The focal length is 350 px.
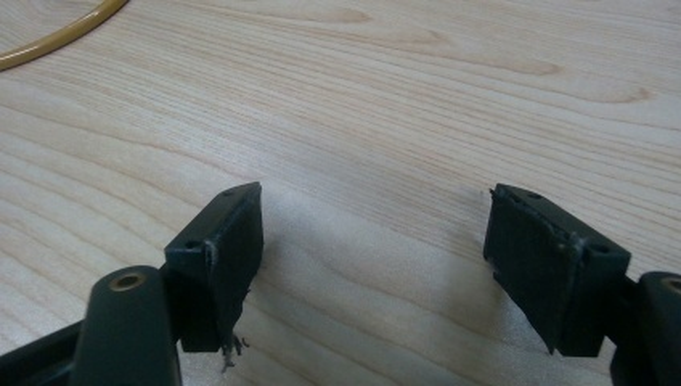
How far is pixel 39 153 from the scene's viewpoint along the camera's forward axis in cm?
12.5

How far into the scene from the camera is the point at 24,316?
98 mm

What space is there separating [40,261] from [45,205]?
0.066ft

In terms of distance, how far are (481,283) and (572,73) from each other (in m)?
0.10

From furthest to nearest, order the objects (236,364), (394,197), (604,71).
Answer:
1. (604,71)
2. (394,197)
3. (236,364)

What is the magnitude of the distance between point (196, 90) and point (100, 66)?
4.6cm

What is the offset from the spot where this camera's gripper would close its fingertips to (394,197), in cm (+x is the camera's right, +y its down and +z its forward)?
(0.9, -0.5, 0.4)

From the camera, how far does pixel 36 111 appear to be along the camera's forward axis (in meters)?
0.13

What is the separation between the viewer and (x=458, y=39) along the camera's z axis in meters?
0.15

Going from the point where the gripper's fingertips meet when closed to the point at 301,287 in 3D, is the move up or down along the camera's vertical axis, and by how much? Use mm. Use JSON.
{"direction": "down", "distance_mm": 21}

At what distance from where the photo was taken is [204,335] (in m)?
0.07

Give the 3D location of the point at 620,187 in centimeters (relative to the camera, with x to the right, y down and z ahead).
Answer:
(9.5, -0.2, 11.7)

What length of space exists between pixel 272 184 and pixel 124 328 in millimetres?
73

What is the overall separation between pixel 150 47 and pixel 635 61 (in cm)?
20.7

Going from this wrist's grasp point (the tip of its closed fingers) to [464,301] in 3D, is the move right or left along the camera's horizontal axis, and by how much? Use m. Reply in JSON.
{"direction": "right", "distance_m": 0.027}

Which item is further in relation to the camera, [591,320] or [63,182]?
[63,182]

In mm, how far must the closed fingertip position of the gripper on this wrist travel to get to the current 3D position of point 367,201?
4

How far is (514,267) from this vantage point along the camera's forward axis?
0.08 meters

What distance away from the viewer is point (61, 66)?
14.6cm

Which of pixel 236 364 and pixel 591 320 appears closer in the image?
pixel 591 320

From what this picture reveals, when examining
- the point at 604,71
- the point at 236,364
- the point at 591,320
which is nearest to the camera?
the point at 591,320

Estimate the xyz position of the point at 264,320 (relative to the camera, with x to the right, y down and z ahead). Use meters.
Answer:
(-0.021, 0.036, 0.097)

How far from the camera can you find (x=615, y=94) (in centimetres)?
13.7

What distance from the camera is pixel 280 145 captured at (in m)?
0.13

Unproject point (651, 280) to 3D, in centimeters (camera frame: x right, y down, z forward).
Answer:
(5.4, 1.5, 6.0)

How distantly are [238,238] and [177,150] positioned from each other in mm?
66
